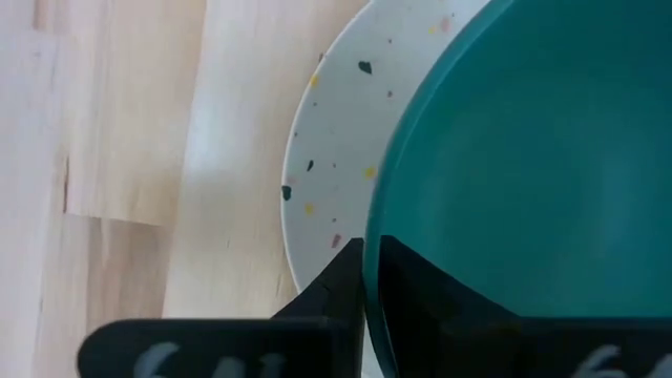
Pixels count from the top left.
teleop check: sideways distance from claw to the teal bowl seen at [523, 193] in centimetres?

right: 5.5

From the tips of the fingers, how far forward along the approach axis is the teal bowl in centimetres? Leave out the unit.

1.6

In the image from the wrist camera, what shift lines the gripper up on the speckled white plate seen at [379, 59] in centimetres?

right: 0.5 / up: 5.9

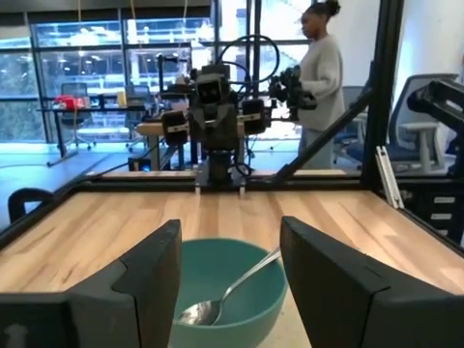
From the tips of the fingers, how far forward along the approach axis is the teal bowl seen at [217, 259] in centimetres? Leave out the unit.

22.5

